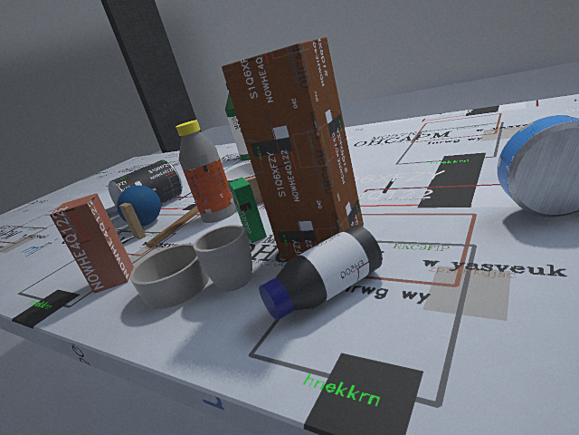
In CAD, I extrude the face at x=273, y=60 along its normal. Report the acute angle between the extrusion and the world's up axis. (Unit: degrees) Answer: roughly 90°
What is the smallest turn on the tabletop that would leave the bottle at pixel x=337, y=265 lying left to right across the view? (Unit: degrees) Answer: roughly 31°
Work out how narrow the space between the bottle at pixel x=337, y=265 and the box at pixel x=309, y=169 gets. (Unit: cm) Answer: roughly 0.5cm
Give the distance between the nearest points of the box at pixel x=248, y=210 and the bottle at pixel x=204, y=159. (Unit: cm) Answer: roughly 7.4cm
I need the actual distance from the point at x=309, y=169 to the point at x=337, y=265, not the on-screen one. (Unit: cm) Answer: roughly 9.0cm
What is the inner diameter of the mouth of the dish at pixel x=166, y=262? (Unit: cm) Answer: roughly 6.8cm
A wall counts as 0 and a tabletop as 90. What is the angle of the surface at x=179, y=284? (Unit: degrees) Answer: roughly 4°
